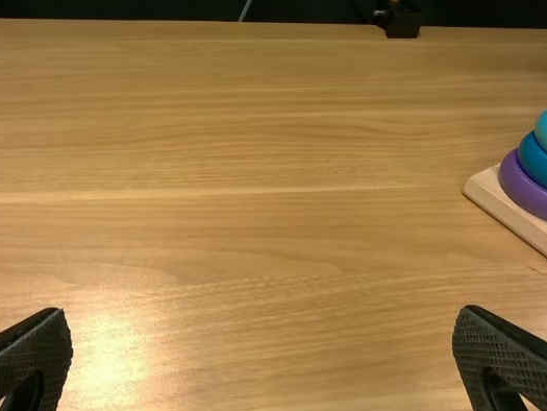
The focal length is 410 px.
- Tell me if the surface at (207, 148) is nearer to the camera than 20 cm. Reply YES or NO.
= NO
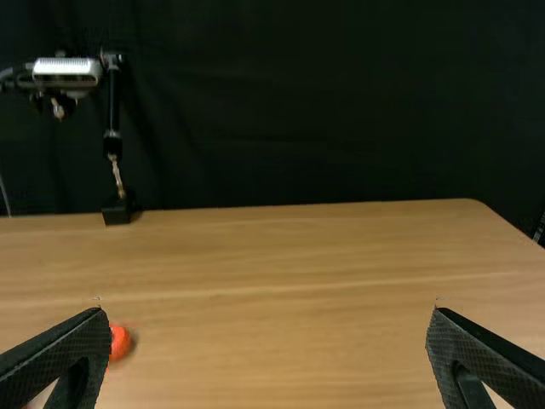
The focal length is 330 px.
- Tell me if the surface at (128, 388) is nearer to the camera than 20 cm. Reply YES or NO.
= NO
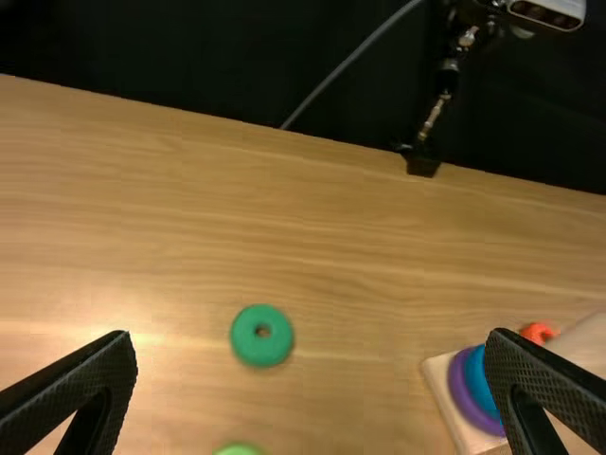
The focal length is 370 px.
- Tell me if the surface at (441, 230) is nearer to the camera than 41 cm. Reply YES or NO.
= NO
